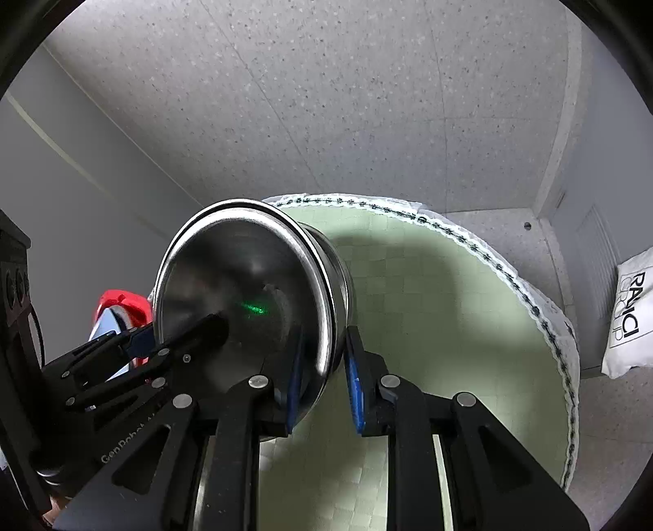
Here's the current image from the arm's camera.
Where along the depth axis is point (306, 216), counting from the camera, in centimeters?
It's about 26 centimeters away.

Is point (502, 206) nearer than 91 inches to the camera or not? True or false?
True

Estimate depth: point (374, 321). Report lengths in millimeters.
Close to 200 millimeters.

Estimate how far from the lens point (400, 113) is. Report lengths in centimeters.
76 centimeters.

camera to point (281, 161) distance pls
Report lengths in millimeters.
It's 1033 millimeters away.

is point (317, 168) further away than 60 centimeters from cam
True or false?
True

